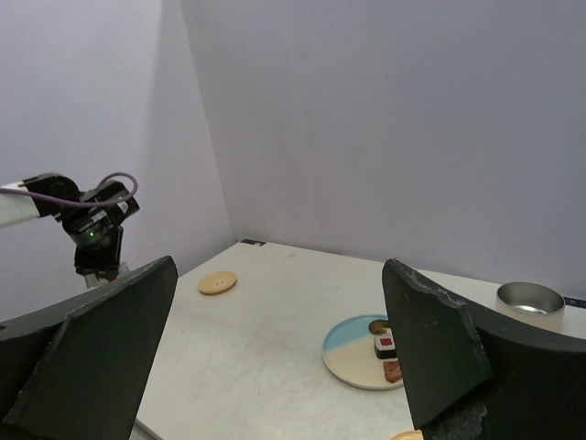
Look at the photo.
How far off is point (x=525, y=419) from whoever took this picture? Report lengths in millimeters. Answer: approx. 63 millimetres
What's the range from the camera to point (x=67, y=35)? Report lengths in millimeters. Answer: approx. 877 millimetres
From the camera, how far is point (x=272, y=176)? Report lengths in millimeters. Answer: approx. 1184 millimetres
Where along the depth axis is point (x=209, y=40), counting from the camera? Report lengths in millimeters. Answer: approx. 1104 millimetres
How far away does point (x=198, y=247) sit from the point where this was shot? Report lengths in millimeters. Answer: approx. 1275 millimetres
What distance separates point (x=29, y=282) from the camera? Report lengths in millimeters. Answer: approx. 871 millimetres
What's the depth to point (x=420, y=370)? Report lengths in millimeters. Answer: approx. 106 millimetres
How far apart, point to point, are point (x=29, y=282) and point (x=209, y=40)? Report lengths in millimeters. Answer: approx. 844 millimetres
